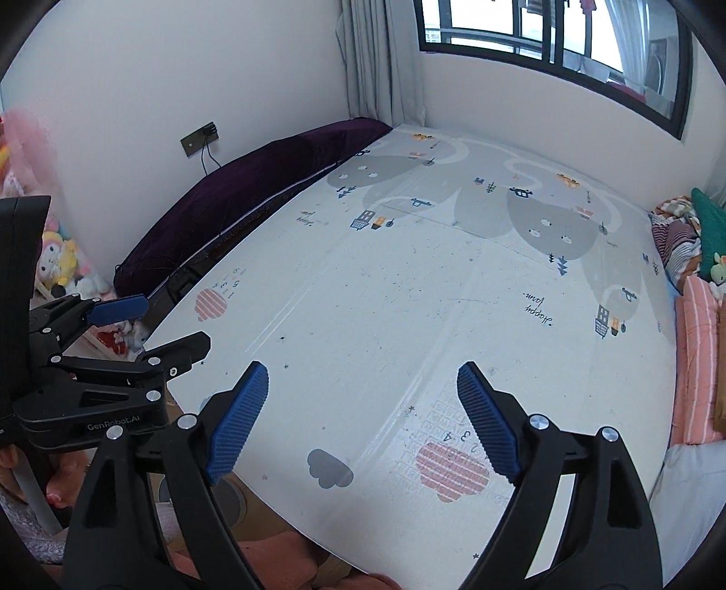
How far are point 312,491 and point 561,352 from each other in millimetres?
635

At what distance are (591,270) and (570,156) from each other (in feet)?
2.62

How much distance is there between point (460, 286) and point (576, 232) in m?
0.56

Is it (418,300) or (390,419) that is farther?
(418,300)

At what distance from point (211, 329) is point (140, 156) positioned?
759 mm

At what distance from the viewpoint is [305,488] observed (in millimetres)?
445

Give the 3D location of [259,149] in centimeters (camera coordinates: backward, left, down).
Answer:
(-105.2, 45.1, -62.1)

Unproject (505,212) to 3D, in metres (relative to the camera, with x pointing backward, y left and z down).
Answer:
(-0.854, -0.496, -0.277)

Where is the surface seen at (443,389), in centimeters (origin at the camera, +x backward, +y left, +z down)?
(-54.5, -17.1, 20.5)

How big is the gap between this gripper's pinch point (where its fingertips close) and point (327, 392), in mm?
484

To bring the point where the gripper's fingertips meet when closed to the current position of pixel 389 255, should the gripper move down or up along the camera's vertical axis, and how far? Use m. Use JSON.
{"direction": "up", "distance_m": 0.140}

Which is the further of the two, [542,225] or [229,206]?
[229,206]

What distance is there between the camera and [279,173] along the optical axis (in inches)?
40.41

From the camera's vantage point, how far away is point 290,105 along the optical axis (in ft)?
3.78

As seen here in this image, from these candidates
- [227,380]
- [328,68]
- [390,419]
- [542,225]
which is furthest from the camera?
[328,68]

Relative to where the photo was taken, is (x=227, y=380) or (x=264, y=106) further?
(x=264, y=106)

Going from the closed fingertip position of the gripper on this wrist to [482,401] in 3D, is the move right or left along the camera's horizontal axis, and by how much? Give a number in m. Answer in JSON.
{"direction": "right", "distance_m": 0.049}

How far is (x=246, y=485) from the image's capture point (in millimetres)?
450

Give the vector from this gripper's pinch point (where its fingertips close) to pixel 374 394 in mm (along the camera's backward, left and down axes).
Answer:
(-429, -24, 178)

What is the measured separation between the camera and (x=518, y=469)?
2.66 inches

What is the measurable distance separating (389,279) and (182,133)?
1011mm

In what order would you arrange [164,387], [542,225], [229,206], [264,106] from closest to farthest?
[164,387]
[542,225]
[229,206]
[264,106]

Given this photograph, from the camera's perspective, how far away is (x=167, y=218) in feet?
2.88

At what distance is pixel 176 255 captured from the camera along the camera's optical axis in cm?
81.5

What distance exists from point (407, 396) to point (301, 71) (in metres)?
1.51

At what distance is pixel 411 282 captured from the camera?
0.72 m

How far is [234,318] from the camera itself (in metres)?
0.72
